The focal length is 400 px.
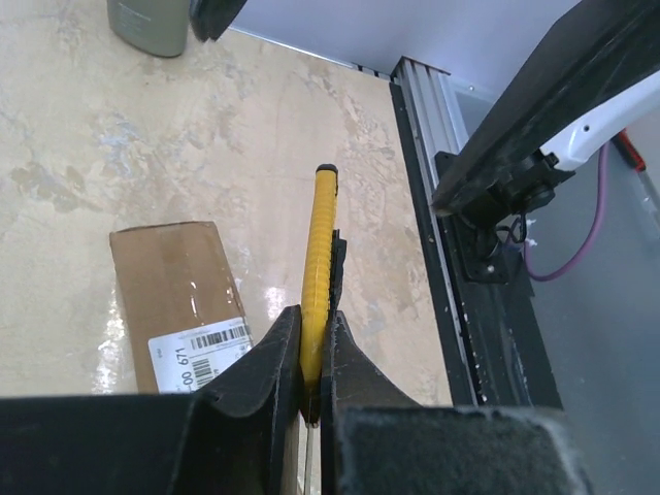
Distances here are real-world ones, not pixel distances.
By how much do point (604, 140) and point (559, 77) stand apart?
370mm

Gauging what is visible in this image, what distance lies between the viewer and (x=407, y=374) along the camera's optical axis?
0.406 meters

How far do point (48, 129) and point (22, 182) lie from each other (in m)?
0.061

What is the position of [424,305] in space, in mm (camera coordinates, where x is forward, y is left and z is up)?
(455, -99, -62)

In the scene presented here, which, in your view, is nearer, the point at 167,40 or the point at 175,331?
the point at 175,331

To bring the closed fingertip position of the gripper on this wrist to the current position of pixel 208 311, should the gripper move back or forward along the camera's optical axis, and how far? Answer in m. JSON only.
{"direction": "forward", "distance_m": 0.134}

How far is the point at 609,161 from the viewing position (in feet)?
2.645

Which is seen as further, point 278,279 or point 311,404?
point 278,279

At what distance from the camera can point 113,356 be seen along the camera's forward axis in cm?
30.7

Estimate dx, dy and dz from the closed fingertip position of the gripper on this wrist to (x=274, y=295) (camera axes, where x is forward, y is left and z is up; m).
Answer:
(0.237, 0.051, -0.018)

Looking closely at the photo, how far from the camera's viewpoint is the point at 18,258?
30.9 cm

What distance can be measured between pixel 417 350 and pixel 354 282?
0.098m

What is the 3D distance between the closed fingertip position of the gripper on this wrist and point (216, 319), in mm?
156

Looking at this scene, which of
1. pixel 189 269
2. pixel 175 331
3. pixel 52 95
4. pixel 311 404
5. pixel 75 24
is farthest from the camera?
pixel 75 24

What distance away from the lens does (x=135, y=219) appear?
0.362 m

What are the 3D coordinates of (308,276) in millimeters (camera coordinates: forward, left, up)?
(140, 10, -9)

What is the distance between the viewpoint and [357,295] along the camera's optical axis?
42.3cm

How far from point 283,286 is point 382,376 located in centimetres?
31.4

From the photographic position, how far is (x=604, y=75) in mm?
86

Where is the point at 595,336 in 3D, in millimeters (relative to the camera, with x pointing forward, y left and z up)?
(541, -352, -117)

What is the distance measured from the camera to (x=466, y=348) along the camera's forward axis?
17.88 inches

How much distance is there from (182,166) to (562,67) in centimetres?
38.2

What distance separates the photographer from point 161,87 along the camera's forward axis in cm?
44.0

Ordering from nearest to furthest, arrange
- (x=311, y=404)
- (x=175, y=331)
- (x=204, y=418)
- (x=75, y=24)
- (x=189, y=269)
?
(x=204, y=418) → (x=311, y=404) → (x=175, y=331) → (x=189, y=269) → (x=75, y=24)

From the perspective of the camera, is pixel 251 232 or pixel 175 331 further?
pixel 251 232

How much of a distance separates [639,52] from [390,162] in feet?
1.528

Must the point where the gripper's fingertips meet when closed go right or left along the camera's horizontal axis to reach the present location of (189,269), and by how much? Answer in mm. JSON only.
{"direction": "left", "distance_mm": 98}
